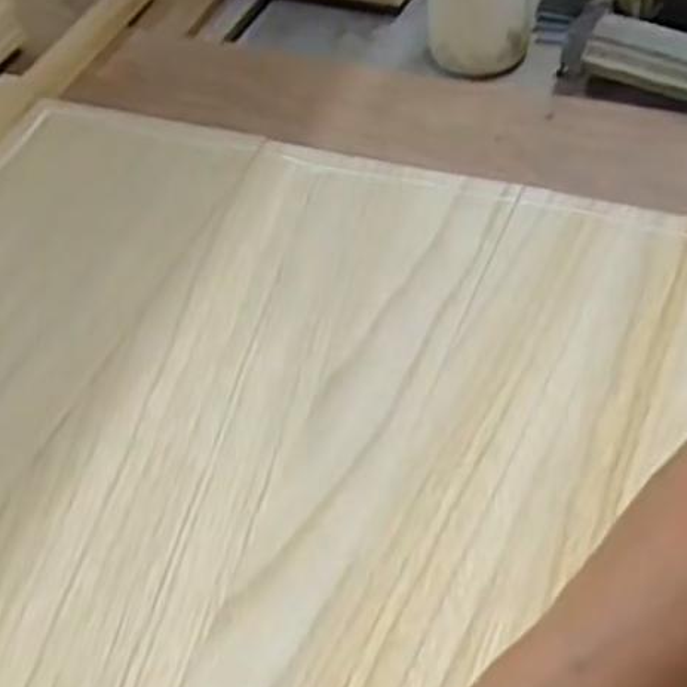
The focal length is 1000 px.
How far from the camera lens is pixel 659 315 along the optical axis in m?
0.456

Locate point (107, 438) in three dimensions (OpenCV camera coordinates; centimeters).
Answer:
(-10.3, 4.2, 45.0)

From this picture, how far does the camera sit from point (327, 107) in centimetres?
60.0

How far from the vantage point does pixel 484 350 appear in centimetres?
45.8

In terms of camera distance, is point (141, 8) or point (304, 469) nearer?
point (304, 469)

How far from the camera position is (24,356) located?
0.488 m

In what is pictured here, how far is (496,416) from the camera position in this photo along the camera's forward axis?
43.2 centimetres

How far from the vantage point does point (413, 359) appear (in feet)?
1.515

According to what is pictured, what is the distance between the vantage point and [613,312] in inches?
18.20

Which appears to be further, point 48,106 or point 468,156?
point 48,106

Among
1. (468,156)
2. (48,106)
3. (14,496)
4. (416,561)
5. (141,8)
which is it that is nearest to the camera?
(416,561)

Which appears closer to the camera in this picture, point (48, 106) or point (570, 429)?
point (570, 429)

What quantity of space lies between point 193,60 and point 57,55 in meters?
0.084

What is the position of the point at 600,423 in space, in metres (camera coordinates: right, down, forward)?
(0.110, 0.034, 0.419)

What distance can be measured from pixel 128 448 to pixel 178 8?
383 mm

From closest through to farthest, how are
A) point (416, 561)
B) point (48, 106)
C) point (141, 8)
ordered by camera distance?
point (416, 561)
point (48, 106)
point (141, 8)

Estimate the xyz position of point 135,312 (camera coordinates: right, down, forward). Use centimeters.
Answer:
(-10.3, -1.6, 50.7)

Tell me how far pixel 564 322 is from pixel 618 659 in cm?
21.7

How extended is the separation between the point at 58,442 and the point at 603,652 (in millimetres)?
272

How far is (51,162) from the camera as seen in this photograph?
575 mm

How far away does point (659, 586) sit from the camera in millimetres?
276

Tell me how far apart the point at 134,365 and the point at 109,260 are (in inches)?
3.22

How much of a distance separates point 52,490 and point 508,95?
0.350m
